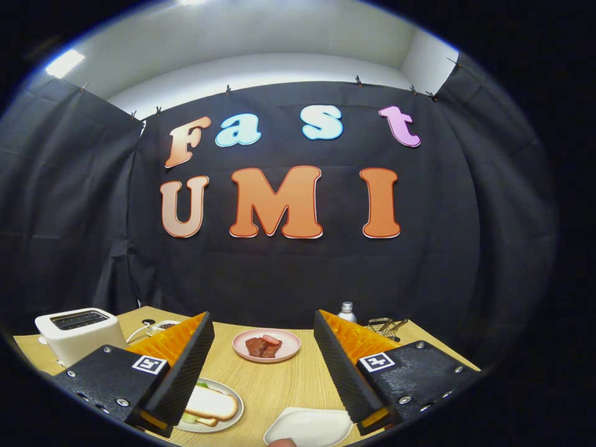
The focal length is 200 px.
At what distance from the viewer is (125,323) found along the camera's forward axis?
446 millimetres

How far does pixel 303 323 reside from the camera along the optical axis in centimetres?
71.4

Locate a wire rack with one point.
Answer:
(387,326)

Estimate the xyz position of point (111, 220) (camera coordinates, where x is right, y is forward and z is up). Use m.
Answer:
(-1.023, 0.780, 0.033)

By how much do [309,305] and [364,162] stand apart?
68.3 centimetres

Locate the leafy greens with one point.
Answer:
(202, 385)

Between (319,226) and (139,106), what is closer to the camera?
(319,226)

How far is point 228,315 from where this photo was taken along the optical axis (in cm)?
75.9

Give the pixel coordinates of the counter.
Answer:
[271,385]

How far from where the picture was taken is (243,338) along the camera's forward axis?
20.40 inches

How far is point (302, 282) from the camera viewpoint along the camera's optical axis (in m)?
0.74

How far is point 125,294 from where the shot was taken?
0.73 metres

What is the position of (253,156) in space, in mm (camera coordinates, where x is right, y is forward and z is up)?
(-186, 840, 344)

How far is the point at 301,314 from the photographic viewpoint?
0.72 meters

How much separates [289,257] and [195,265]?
1.419ft

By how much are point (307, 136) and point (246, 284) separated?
76.7 centimetres

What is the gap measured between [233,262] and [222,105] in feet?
3.27

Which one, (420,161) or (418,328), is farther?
(420,161)

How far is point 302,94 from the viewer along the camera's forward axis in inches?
34.60
